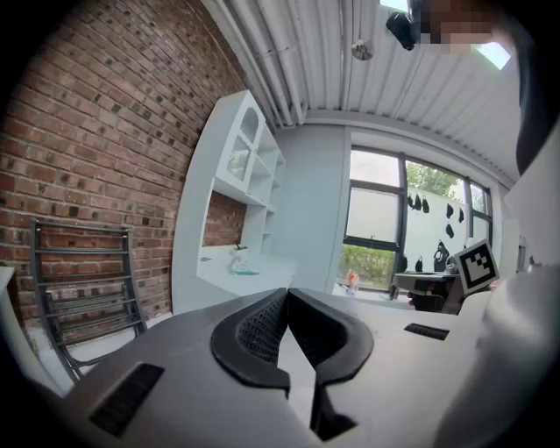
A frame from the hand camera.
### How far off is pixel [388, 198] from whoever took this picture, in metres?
1.62

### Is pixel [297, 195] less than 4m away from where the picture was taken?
Yes

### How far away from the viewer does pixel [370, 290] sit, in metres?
1.59

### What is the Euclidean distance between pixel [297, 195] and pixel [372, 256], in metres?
1.36

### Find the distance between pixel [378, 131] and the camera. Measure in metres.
1.44

